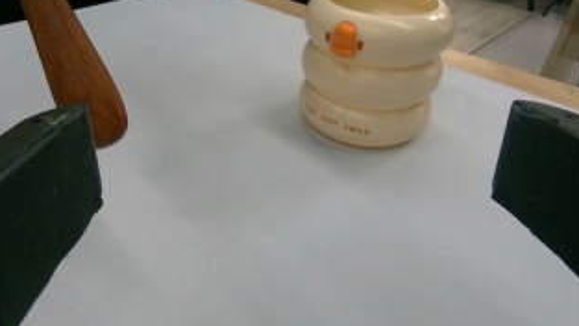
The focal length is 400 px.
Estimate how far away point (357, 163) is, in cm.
28.7
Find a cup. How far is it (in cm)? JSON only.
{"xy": [376, 60], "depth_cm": 25.6}
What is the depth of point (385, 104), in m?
0.28
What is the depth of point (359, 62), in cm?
26.0
